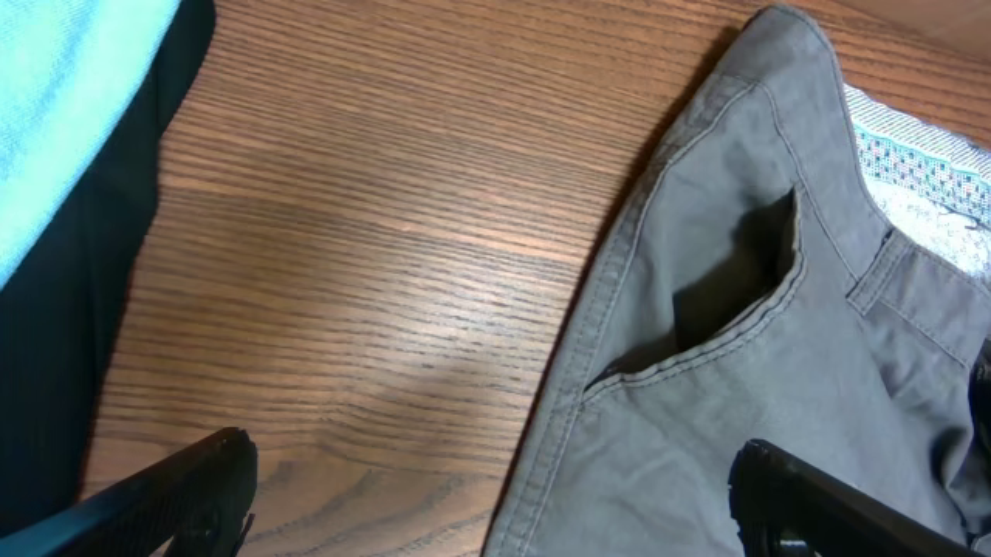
Which way should the wrist camera pan, left or right, to push the grey cloth seen at (771, 324) out of the image soonest?
Answer:
left
If the image were mistakenly rotated a full 360 degrees, which side of centre would the grey cloth seen at (771, 324) land on, left or right?
Answer:
right
